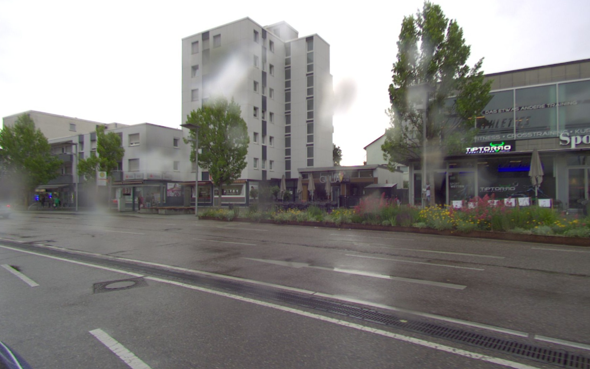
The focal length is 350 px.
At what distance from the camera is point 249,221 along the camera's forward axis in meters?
18.0

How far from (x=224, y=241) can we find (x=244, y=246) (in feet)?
3.89

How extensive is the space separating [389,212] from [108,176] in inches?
1205

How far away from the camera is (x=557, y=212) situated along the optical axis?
1010cm

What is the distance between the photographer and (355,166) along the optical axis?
34.5 metres

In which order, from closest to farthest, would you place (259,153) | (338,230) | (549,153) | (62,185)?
(338,230) → (549,153) → (259,153) → (62,185)

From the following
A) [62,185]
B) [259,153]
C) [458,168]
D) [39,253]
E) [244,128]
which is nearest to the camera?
[39,253]

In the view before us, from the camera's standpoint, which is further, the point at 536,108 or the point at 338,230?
the point at 536,108

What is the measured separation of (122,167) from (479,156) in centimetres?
3646

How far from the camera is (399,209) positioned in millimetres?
13720

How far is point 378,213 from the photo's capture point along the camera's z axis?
13582 mm

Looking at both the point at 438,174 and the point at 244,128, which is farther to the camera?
the point at 244,128

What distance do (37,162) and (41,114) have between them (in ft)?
69.9

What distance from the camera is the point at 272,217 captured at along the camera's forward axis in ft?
58.3

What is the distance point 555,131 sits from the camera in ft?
61.7

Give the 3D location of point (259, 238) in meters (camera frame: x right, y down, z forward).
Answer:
(-1.15, 1.72, 11.49)

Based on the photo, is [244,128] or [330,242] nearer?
[330,242]

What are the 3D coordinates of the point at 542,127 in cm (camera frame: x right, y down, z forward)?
(1358, -302, 1928)

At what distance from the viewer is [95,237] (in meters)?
12.8

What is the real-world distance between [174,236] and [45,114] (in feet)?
193

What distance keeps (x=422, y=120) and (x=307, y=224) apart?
8.78 m

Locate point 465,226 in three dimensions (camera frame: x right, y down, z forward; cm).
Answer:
(524, 126, 1082)

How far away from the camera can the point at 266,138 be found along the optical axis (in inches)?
1605
